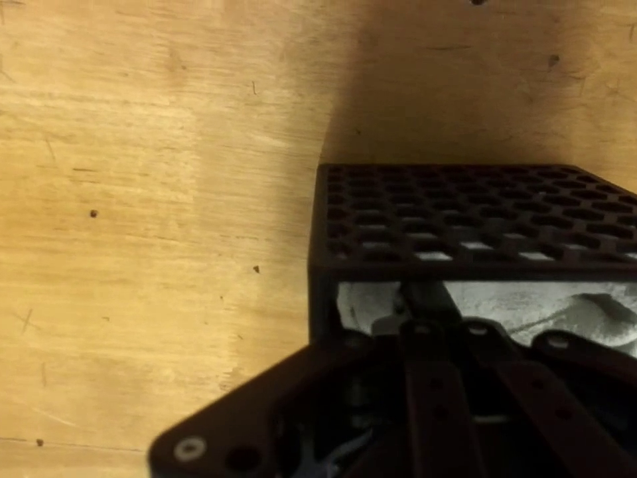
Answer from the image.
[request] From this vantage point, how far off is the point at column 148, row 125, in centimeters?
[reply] About 25.4 cm
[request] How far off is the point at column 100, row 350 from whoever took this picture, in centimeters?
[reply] About 30.4 cm
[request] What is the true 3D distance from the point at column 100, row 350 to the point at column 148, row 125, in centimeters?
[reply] About 14.4 cm
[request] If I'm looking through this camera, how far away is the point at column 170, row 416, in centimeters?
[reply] About 32.1 cm
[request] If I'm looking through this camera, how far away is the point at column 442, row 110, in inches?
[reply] About 9.7 in
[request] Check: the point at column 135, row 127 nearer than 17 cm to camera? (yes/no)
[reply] No
